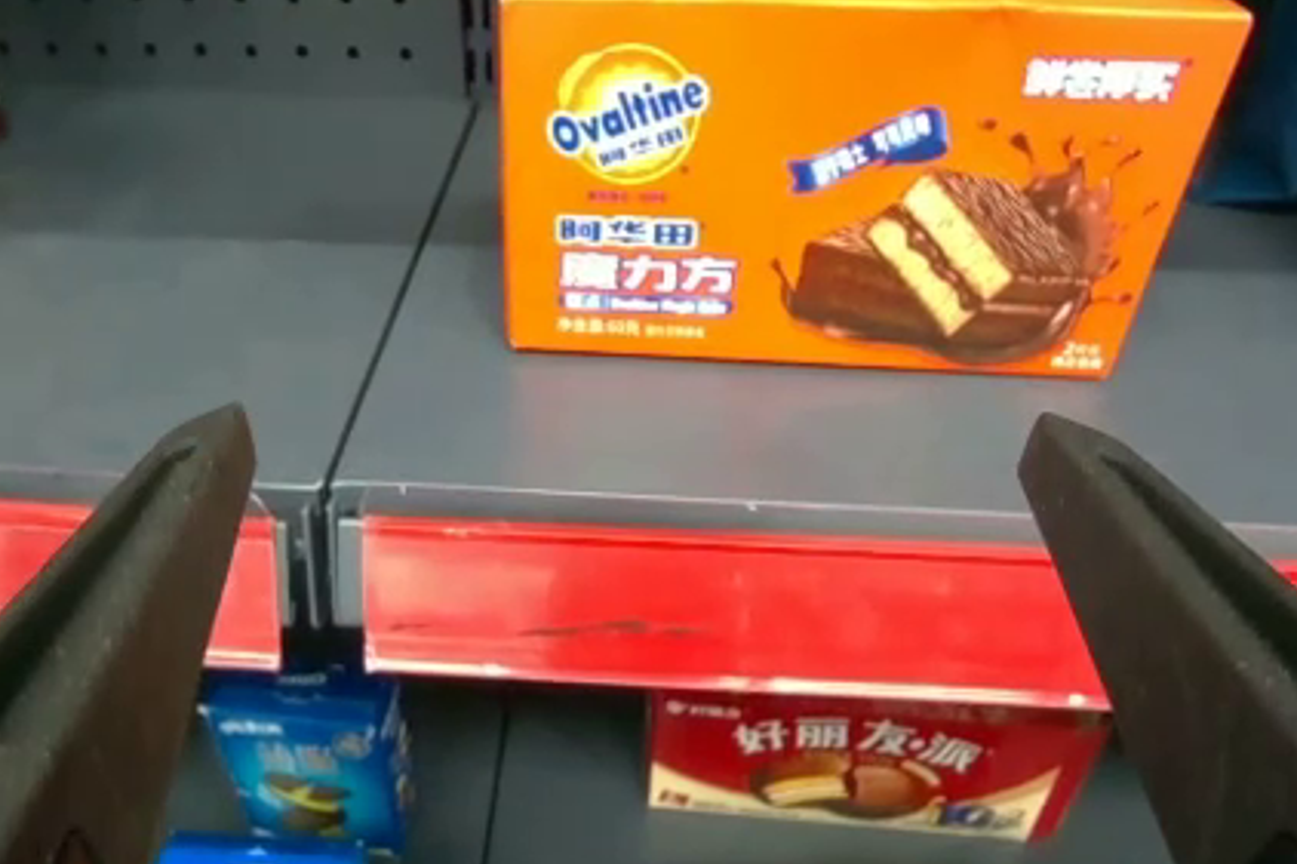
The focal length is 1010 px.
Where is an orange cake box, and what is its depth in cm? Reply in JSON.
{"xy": [846, 161], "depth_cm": 25.9}
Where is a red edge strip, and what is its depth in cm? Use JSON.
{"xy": [548, 601], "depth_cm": 25.7}
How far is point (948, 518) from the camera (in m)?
0.24
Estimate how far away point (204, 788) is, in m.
0.63
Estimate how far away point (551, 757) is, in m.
0.68
